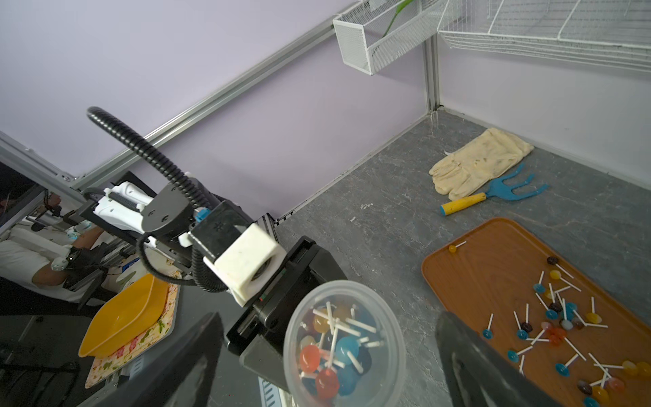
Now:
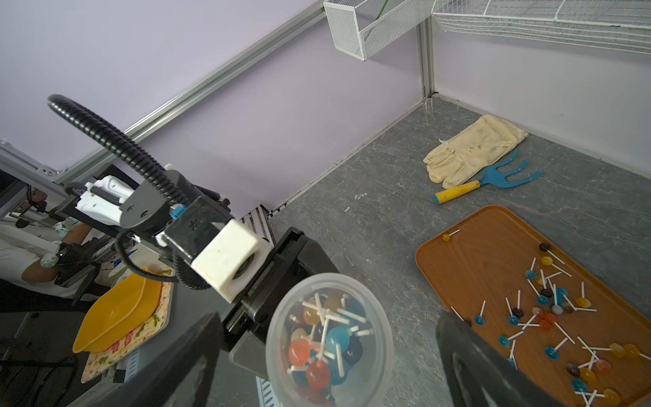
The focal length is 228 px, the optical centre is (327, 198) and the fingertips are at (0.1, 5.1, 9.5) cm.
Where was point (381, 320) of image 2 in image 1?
[395, 330]
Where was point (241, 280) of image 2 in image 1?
[258, 282]
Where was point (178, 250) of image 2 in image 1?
[203, 249]
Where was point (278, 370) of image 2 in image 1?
[294, 374]
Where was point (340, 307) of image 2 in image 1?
[349, 317]
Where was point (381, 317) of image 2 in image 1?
[395, 328]
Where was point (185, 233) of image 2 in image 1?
[210, 234]
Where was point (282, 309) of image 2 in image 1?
[299, 312]
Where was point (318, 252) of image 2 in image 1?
[330, 260]
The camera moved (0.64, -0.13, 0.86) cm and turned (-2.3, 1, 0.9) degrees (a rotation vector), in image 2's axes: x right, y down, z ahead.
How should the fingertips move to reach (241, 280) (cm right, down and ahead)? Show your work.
Same point in image 1: (258, 282)
Lens distortion: small
With the camera's turn undone = (258, 282) rotated by (2.3, -1, -0.9) degrees = (256, 273)
Parallax in x = 256 - 241 = 15 px
Pixels from centre = 256 - 327 = -71 px
Depth = (focal length × move right - pixels from centre × move ahead) / parallax = (228 × 0.64 - (-71) × 0.86) / 15 = (145.92 - (-61.06)) / 15 = 206.98 / 15 = 13.8 cm
Right of the camera ≈ -5.2 cm
Down from the camera ≈ 4.6 cm
From the fingertips = (right, down, depth) - fingertips = (-5.2, 4.6, 13.8) - (0.1, 5.1, 9.5) = (-5.3, -0.5, 4.3) cm
Between the fingers? no
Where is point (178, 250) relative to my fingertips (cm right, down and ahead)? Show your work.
Same point in image 1: (203, 249)
Lens distortion: small
With the camera's turn undone = (203, 249) rotated by (2.3, -1, -0.9) degrees = (200, 242)
Parallax in x = 200 - 178 = 22 px
Pixels from centre = 200 - 327 = -127 px
Depth = (focal length × move right - pixels from centre × move ahead) / parallax = (228 × 0.64 - (-127) × 0.86) / 22 = (145.92 - (-109.22)) / 22 = 255.14 / 22 = 11.6 cm
Right of the camera = (x - centre x) × depth / focal length = (178 - 327) × 11.6 / 228 = -7.6 cm
Down from the camera = (y - centre y) × depth / focal length = (250 - 198) × 11.6 / 228 = 2.6 cm
From the fingertips = (right, down, depth) - fingertips = (-7.6, 2.6, 11.6) - (0.1, 5.1, 9.5) = (-7.7, -2.5, 2.1) cm
Between the fingers? no
